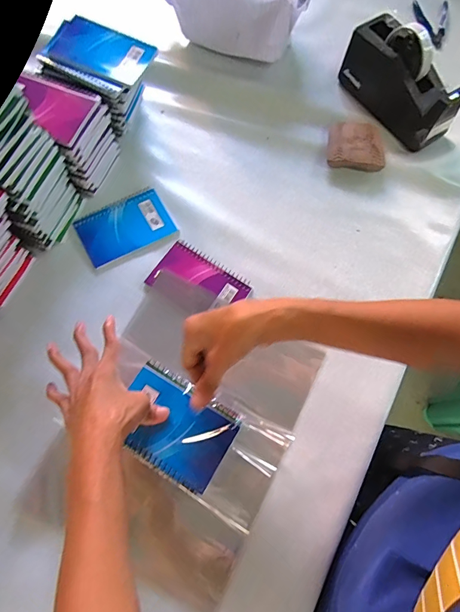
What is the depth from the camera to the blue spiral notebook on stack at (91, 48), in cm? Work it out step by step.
Opposite edges: (52, 36), (144, 74)
Actual size parallel to the image plane ≈ 14.1 cm
Size in the image = √((144 - 52)² + (74 - 36)²) = 100 px
Focal length ≈ 380 px
Depth = focal length · actual size / size in the image = 380 · 14.1 / 100 = 53.6 cm
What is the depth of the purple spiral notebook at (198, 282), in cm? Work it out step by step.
Opposite edges: (169, 248), (246, 298)
Actual size parallel to the image plane ≈ 13.0 cm
Size in the image = √((246 - 169)² + (298 - 248)²) = 92 px
Depth = focal length · actual size / size in the image = 380 · 13.0 / 92 = 53.7 cm
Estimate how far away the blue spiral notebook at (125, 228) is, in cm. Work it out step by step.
Opposite edges: (82, 246), (165, 208)
Actual size parallel to the image plane ≈ 13.6 cm
Size in the image = √((165 - 82)² + (246 - 208)²) = 91 px
Depth = focal length · actual size / size in the image = 380 · 13.6 / 91 = 56.8 cm
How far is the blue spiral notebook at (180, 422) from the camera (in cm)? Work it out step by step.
Opposite edges: (128, 386), (227, 450)
Actual size parallel to the image plane ≈ 13.3 cm
Size in the image = √((227 - 128)² + (450 - 386)²) = 118 px
Depth = focal length · actual size / size in the image = 380 · 13.3 / 118 = 42.8 cm
